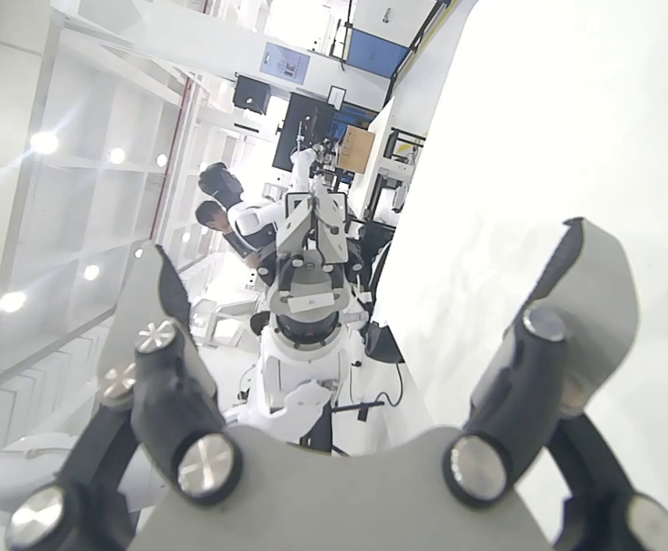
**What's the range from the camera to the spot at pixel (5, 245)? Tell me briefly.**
Depth: 3.39 m.

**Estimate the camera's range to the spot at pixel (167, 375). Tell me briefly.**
Somewhere near 0.08 m.

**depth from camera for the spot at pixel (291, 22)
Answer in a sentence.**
The depth is 5.00 m.

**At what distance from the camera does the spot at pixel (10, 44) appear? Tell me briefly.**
3.02 m, roughly.

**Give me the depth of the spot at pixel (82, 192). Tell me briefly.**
Roughly 4.31 m.

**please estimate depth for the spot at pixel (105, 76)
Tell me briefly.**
4.19 m or so.

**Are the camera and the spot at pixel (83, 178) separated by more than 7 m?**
no

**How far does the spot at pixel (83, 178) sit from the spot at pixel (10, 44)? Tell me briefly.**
1.55 m

